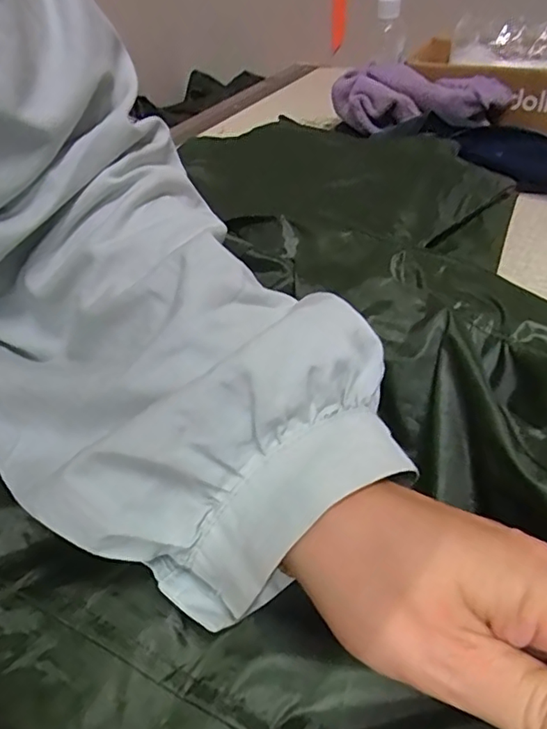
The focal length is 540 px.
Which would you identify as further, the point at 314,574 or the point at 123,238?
the point at 123,238

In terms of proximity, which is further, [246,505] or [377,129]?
[377,129]

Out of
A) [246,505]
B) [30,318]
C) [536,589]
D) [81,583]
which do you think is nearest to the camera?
[536,589]

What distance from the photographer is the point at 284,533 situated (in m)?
0.163

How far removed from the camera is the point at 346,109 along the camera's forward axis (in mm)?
529

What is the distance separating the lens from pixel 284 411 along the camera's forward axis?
0.555 ft

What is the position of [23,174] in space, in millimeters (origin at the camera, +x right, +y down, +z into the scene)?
(-103, -78, 224)

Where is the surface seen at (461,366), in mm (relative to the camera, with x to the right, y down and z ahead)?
(76, 1, 220)

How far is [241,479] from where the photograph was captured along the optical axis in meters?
0.174

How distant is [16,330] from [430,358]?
0.660 ft

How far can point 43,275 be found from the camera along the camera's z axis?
0.248m

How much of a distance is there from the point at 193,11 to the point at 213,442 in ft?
5.757

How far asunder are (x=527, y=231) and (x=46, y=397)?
369 mm

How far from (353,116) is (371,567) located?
18.78 inches

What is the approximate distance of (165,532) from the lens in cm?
17.9

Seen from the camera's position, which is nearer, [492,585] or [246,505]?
[492,585]

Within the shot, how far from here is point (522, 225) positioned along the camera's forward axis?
42.1 cm

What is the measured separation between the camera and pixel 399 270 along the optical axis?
28.5 centimetres

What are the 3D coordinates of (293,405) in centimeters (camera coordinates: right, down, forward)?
(0.6, 1.3, 17.1)

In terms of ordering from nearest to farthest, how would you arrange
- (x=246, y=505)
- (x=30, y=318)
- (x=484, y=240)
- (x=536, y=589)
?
(x=536, y=589) < (x=246, y=505) < (x=30, y=318) < (x=484, y=240)

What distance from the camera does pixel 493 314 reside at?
0.251 metres

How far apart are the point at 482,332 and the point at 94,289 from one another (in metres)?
0.174

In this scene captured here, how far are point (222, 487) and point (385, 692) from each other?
0.092m
